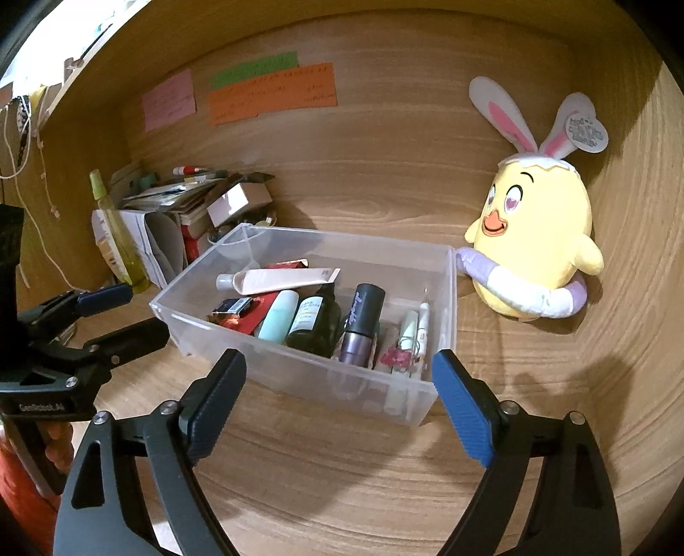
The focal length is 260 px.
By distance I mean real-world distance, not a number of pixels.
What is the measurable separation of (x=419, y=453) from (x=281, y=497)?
0.107 meters

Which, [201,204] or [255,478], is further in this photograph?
[201,204]

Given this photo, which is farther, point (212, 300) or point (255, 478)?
point (212, 300)

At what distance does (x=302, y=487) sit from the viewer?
0.483ft

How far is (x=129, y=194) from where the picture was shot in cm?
36.3

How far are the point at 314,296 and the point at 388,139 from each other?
0.222 meters

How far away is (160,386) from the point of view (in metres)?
0.217

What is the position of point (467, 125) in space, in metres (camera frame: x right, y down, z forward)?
(0.162, -0.197, 0.256)

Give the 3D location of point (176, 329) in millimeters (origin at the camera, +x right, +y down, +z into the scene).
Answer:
(-154, 44, 217)

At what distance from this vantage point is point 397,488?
0.464ft

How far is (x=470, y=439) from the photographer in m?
0.069

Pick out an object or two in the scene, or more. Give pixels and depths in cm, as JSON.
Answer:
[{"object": "dark green bottle", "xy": [314, 320], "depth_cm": 22.2}, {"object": "purple lip gloss", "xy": [361, 320], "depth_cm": 21.2}]

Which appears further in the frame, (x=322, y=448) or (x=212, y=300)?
(x=212, y=300)

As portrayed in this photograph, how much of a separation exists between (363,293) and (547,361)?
0.692 ft

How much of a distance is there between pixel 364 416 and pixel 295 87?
39.0cm

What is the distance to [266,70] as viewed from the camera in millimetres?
268

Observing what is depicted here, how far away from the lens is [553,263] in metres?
0.174

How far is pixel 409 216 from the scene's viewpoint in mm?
358
